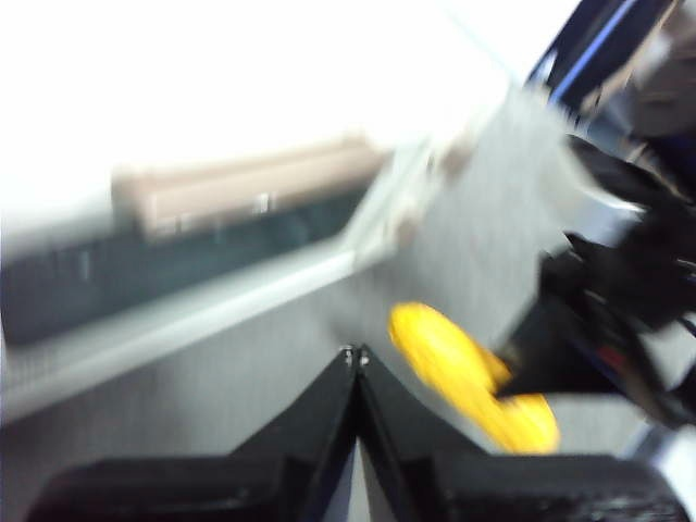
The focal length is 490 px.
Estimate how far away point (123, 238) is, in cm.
22.4
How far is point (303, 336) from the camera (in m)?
0.408
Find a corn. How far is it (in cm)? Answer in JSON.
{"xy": [457, 364], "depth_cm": 28.5}
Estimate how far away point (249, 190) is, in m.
0.206
